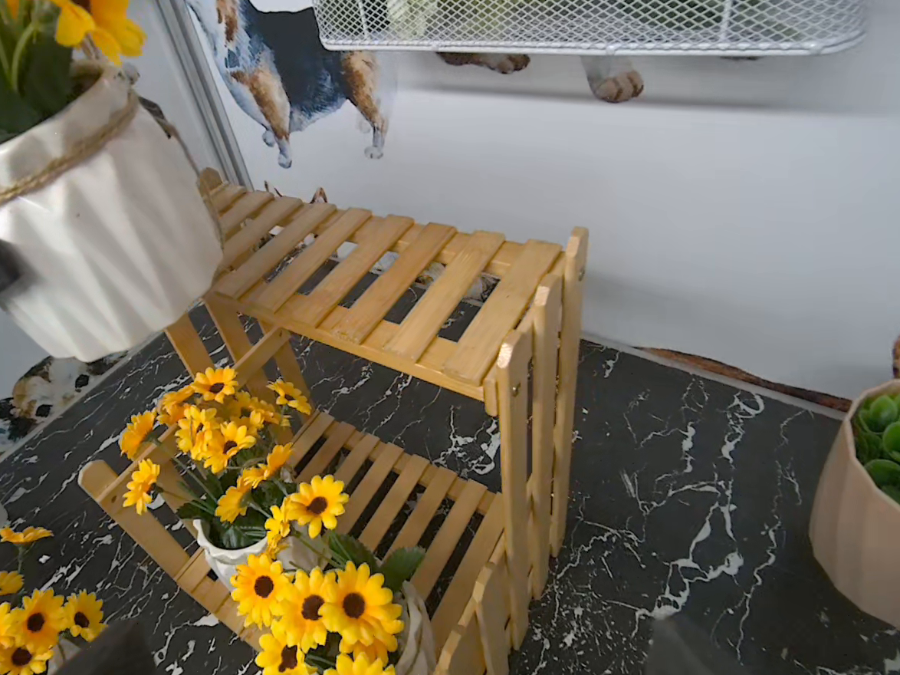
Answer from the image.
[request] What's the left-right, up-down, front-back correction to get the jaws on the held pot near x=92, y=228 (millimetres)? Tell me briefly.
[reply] Head 113 millimeters left, 41 millimeters up and 122 millimeters forward.
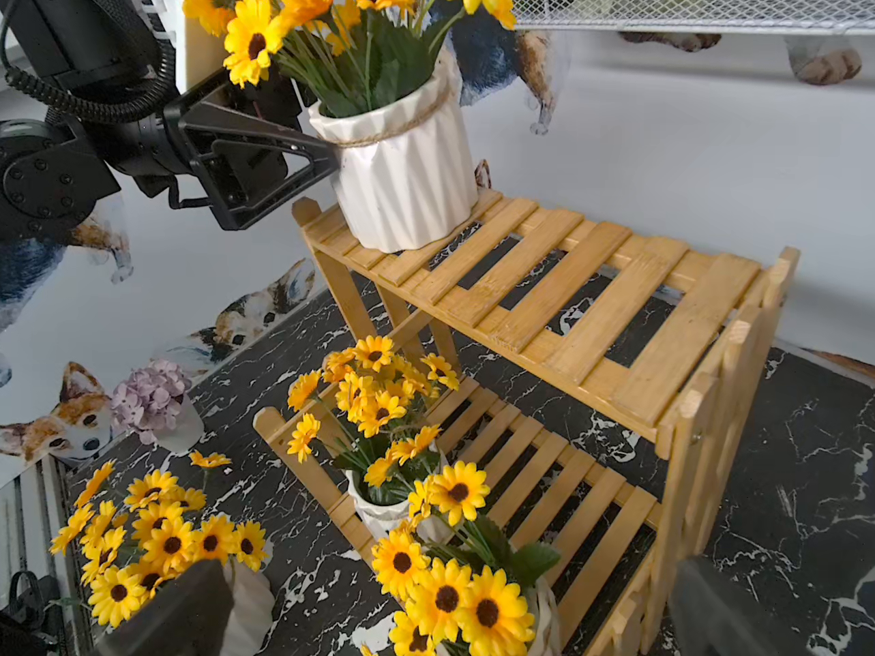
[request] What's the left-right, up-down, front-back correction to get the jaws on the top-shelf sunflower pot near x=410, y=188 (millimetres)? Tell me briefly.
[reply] Head 25 millimeters left, 33 millimeters up and 205 millimeters forward.
